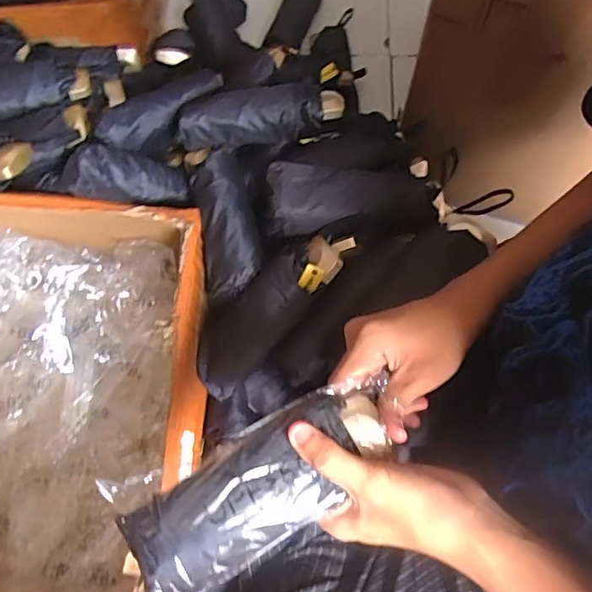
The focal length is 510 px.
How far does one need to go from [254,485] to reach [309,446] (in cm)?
4.0

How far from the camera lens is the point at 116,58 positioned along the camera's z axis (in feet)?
2.164

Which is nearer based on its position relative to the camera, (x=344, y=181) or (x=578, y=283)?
(x=578, y=283)

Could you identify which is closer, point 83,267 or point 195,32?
point 83,267

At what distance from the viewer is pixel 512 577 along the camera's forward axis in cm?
27.7

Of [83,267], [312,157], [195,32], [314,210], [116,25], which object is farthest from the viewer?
[195,32]

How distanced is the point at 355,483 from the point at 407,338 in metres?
0.102

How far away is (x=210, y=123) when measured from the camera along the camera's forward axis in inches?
20.99

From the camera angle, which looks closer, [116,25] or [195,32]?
[116,25]

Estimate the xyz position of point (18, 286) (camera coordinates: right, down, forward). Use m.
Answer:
(-0.334, -0.011, 0.601)

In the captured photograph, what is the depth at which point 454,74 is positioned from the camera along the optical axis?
0.538 m

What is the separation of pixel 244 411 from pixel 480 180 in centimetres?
37.2

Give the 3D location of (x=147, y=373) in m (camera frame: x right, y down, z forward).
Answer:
(-0.178, 0.093, 0.598)

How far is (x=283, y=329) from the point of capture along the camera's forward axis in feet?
1.565

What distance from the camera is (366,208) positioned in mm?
490

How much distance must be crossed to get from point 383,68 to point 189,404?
67.1 cm

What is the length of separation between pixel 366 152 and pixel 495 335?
27.3 cm

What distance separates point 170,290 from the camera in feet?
2.045

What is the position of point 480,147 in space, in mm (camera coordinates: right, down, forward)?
(199, -161, 582)

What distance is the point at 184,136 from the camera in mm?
533

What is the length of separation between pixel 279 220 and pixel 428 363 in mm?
208

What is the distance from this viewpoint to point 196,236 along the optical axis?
0.500 meters

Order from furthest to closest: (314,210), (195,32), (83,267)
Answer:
(195,32) → (83,267) → (314,210)
